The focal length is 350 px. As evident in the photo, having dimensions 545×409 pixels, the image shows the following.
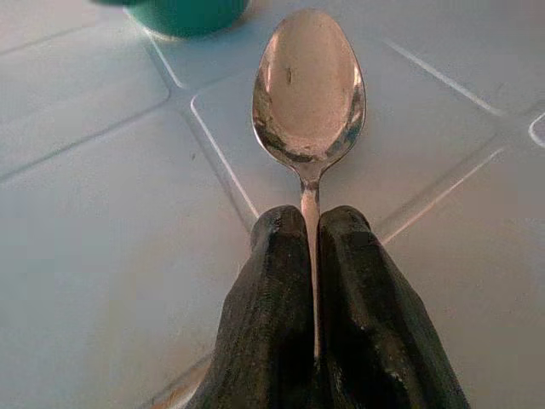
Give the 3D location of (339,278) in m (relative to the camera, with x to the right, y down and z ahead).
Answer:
(0.013, 0.015, 0.067)

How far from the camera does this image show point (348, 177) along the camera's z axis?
0.406 feet

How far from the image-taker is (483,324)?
9.4 cm

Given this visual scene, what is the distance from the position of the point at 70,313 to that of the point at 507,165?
160 mm

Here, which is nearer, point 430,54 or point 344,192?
point 344,192

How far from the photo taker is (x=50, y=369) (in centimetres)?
9.2

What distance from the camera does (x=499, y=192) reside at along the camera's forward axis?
0.406ft

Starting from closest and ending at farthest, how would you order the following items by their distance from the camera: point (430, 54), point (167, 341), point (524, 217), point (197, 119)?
point (167, 341), point (524, 217), point (197, 119), point (430, 54)

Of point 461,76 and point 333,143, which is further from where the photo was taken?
point 461,76

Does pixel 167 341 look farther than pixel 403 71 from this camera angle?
No

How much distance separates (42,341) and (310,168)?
0.10 m

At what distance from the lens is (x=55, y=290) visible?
10.6 centimetres

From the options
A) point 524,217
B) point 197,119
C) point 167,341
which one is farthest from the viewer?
point 197,119

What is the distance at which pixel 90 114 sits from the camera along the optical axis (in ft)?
0.52

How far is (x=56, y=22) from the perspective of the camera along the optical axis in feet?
0.72

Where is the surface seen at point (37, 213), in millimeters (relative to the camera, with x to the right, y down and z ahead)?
(-86, 5, 125)

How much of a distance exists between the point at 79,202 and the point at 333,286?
0.338ft

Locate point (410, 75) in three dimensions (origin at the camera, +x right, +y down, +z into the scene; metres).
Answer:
(0.066, -0.060, 0.165)

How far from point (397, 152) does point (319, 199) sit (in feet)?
0.12

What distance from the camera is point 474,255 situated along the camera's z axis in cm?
10.8

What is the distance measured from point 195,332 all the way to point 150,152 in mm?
78

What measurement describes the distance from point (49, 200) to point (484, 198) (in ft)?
0.52

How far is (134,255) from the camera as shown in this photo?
0.11 metres
